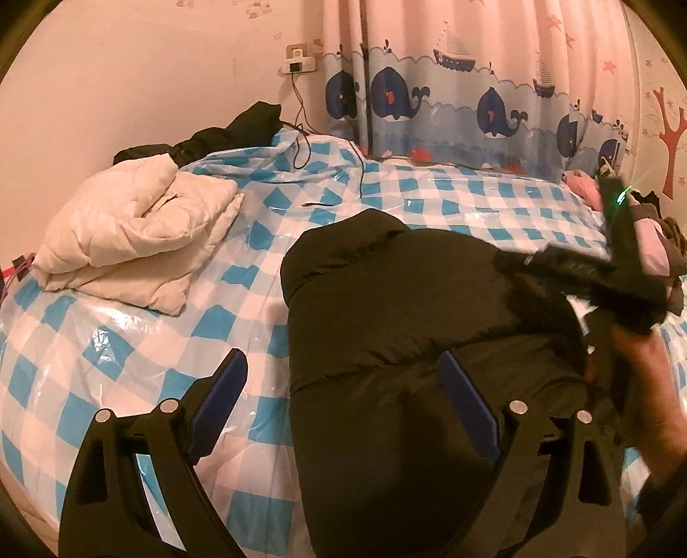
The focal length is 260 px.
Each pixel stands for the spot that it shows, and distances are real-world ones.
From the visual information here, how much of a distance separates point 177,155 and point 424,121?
867 millimetres

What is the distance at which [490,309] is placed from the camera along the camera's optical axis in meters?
0.166

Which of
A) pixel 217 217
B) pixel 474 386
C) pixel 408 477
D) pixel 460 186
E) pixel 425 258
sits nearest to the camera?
pixel 474 386

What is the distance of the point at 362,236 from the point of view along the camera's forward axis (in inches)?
10.40

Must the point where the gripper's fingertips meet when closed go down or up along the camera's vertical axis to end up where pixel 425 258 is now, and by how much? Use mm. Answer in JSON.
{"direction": "up", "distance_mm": 53}

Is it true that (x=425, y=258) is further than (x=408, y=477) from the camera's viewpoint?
Yes

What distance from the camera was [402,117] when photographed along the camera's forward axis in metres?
0.901

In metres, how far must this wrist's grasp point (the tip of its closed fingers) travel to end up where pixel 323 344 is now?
0.056

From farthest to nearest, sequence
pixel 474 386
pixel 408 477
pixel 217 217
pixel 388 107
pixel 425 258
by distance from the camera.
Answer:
pixel 388 107 → pixel 217 217 → pixel 425 258 → pixel 408 477 → pixel 474 386

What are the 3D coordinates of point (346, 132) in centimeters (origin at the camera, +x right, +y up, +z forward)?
(2.3, 61.0, 97.5)

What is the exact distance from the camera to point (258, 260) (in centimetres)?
45.7

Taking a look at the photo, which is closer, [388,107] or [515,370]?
[515,370]

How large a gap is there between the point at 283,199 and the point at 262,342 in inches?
14.82

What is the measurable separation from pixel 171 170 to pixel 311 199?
0.348m

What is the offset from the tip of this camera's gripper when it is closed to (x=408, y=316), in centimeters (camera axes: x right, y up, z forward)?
(4.6, 1.0, 4.6)

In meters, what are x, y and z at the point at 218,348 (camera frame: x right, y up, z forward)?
(-0.152, -0.085, 0.296)

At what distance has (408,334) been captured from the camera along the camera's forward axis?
0.542 ft

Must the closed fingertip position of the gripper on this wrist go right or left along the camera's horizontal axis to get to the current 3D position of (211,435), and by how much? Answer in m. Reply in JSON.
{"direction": "left", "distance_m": 0.042}

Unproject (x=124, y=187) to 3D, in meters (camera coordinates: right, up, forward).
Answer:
(-0.317, 0.135, 0.273)

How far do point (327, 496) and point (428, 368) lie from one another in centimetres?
9.4

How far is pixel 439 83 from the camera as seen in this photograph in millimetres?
754

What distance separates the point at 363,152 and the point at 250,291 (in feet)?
2.670

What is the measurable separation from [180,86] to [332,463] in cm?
104.0

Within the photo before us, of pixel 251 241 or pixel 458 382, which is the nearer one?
pixel 458 382

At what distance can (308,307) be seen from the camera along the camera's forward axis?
0.227m

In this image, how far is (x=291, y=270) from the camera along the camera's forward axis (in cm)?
28.2

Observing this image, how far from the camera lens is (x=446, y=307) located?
0.174m
